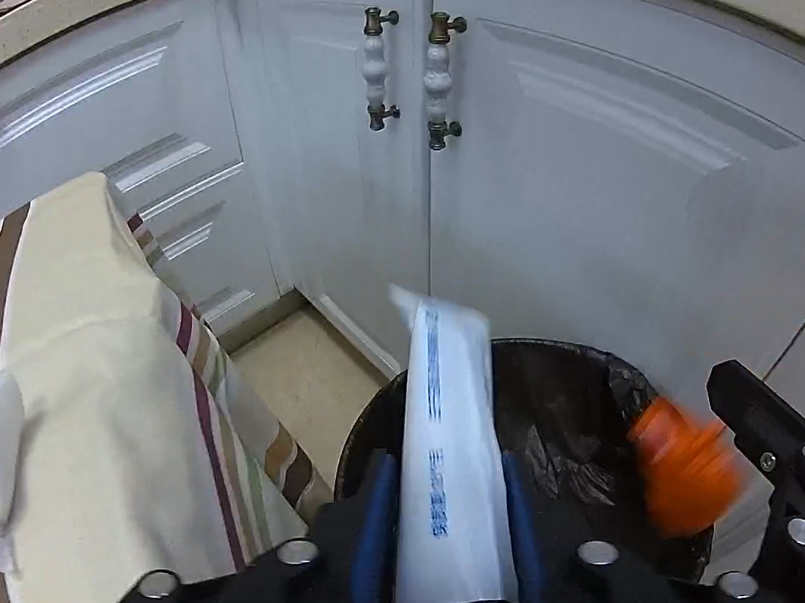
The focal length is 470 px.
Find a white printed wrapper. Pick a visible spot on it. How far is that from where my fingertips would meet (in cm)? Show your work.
Where the fingertips would meet: pixel (449, 472), depth: about 13.1 cm
White printed wrapper: pixel (450, 450), depth: about 10.9 cm
Ahead = object depth - fingertip depth = 10.9 - 13.1 = -2.2 cm
Right of the fingertips: about 0.0 cm
Down from the fingertips: about -1.1 cm
Total distance = sqrt(ahead^2 + right^2 + down^2) = sqrt((-2.2)^2 + 0.0^2 + (-1.1)^2) = 2.5 cm
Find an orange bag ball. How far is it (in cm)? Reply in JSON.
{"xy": [681, 475], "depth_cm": 18.0}
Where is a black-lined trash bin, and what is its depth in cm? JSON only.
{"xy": [571, 392], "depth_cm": 39.7}
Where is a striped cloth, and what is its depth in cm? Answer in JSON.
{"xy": [108, 392], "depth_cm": 14.3}
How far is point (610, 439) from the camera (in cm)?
37.9
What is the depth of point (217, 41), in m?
0.500
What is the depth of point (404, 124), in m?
0.400
